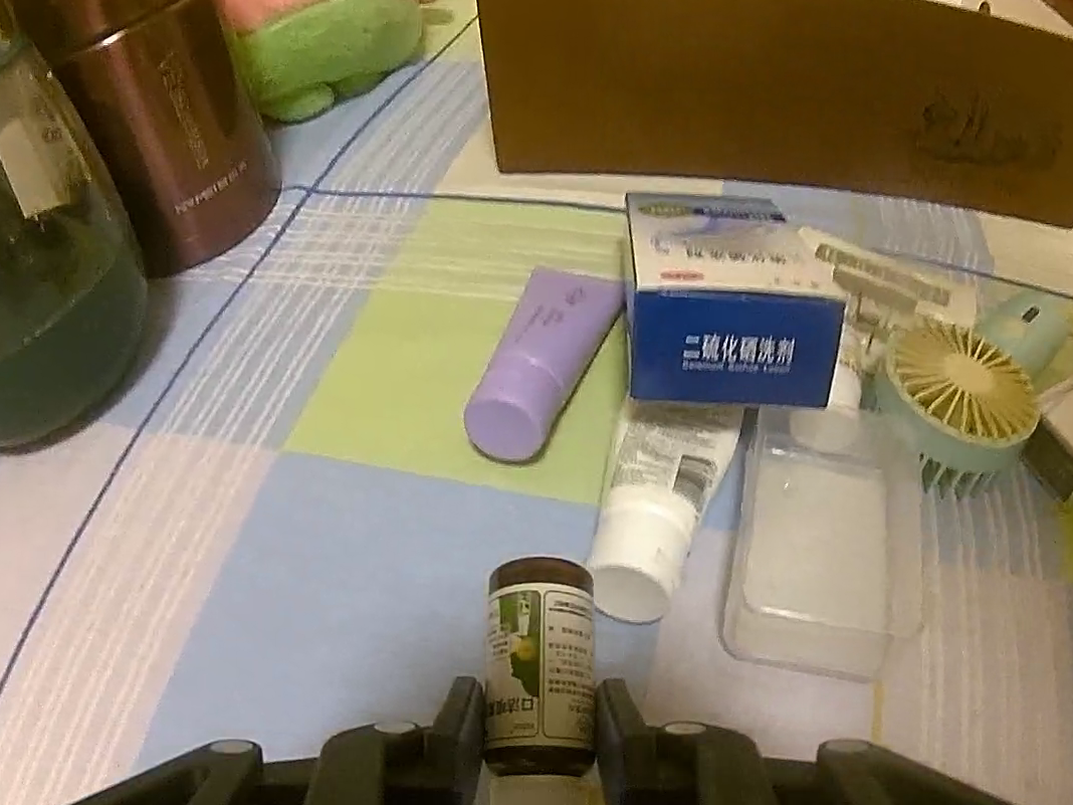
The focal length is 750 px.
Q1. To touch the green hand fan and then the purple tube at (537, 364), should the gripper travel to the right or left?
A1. left

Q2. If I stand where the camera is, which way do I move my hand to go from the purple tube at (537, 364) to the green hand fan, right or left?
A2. right

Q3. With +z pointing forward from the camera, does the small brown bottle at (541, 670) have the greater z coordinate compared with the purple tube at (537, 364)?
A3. no

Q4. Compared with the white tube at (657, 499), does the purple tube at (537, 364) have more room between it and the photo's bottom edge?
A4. yes

